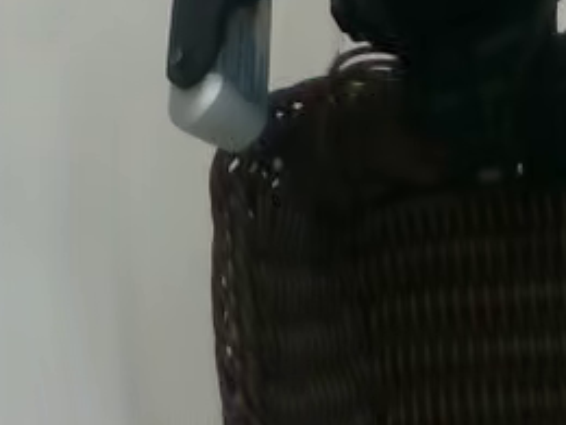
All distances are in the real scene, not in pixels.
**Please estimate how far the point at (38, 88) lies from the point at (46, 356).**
Straight line: 13.3 cm.

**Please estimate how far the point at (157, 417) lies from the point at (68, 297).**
Straight line: 7.2 cm.

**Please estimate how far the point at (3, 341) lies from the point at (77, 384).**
Straight line: 4.4 cm.

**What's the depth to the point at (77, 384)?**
Maybe 61.2 cm.

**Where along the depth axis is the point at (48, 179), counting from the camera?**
Looks like 63.6 cm.

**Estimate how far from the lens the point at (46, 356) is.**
Maybe 61.9 cm.

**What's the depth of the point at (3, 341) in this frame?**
About 62.5 cm from the camera.

